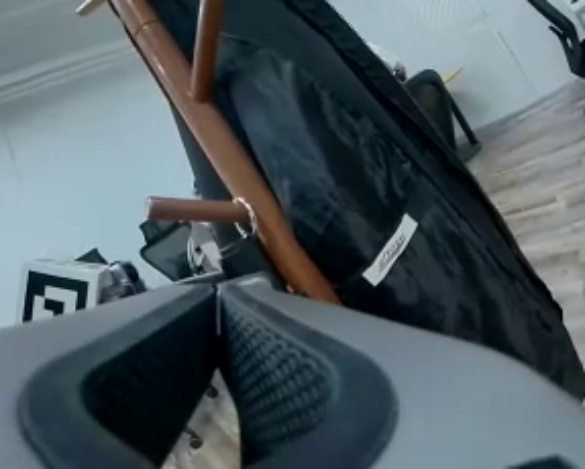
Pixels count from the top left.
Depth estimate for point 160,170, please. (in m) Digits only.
2.93
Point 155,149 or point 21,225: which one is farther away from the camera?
point 155,149
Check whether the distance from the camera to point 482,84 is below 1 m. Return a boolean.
False
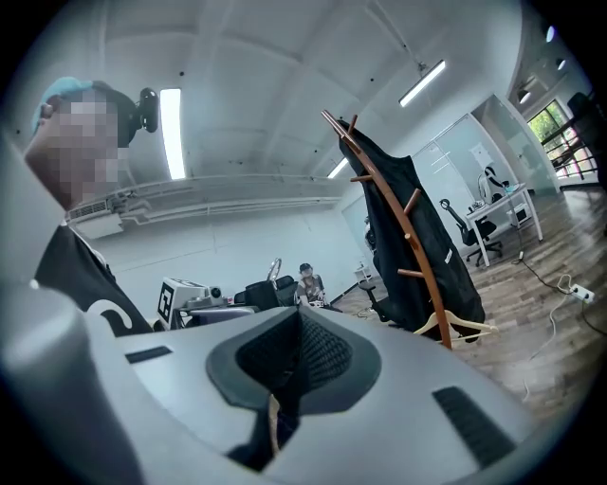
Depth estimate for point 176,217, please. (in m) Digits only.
2.16
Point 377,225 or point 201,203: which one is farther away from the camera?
point 201,203
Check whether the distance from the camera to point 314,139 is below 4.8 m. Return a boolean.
True
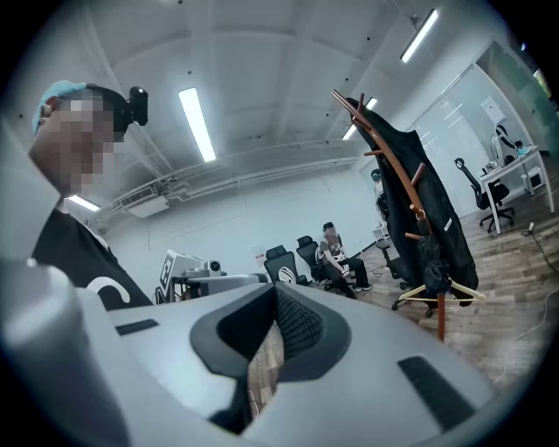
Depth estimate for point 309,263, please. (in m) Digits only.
2.27
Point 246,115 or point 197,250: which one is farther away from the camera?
point 197,250
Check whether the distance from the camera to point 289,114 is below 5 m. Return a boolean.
True
